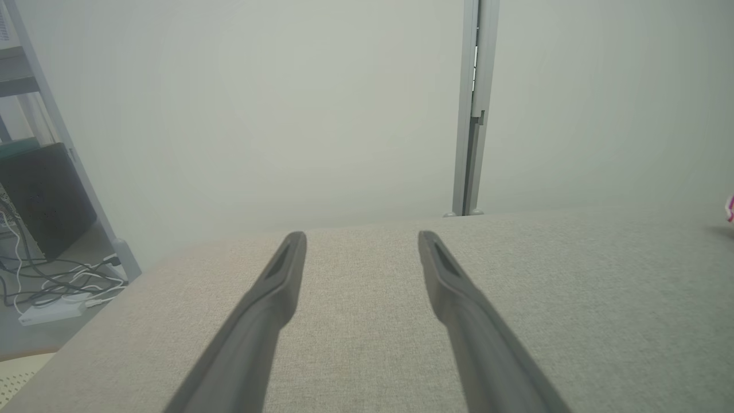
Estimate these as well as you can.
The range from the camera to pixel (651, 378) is 192 millimeters.
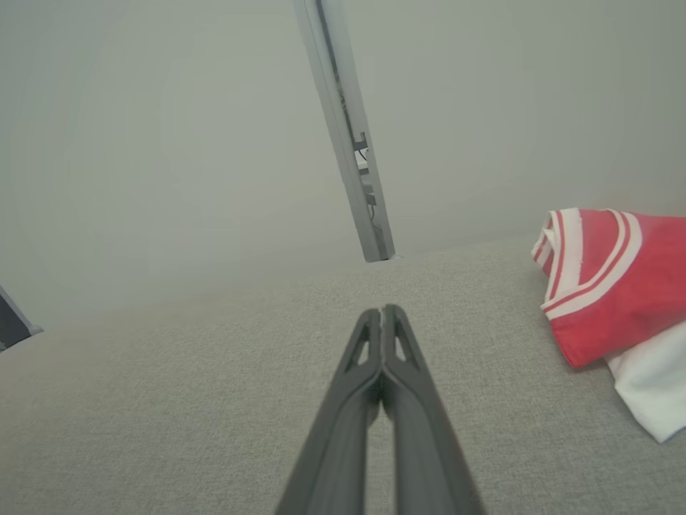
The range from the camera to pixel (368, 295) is 370 millimeters.
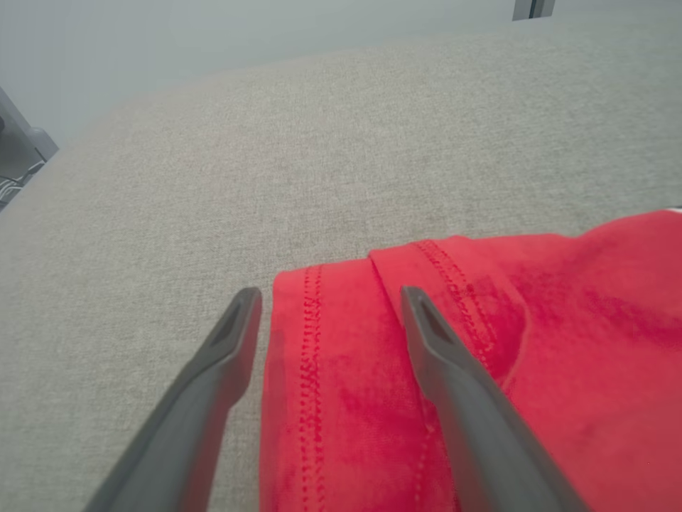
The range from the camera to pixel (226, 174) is 209 millimeters.
